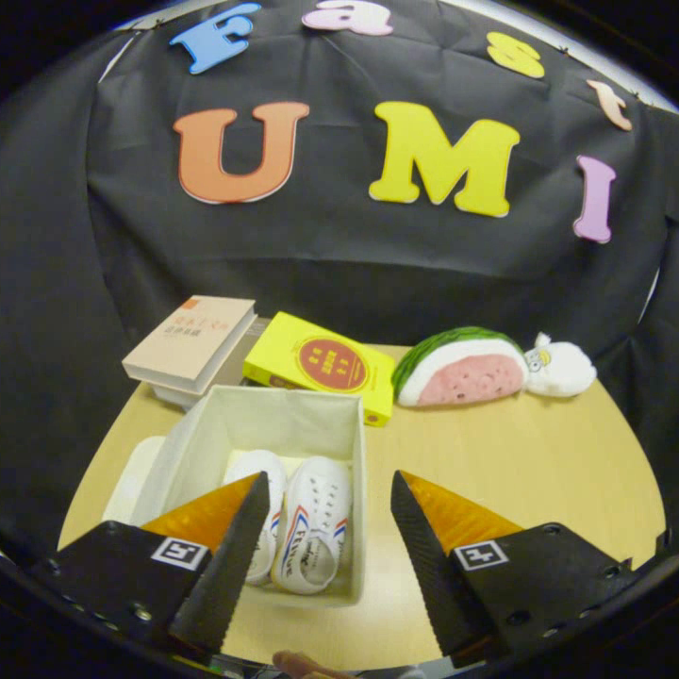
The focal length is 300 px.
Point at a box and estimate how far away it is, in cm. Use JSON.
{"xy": [301, 356], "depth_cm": 49.0}
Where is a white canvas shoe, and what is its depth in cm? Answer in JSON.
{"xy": [318, 488], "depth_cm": 32.9}
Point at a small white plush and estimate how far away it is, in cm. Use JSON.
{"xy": [561, 378], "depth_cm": 51.4}
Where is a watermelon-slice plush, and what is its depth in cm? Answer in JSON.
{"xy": [465, 366], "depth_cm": 49.9}
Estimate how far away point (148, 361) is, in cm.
41.0
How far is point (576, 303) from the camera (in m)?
0.68
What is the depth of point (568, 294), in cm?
67.3
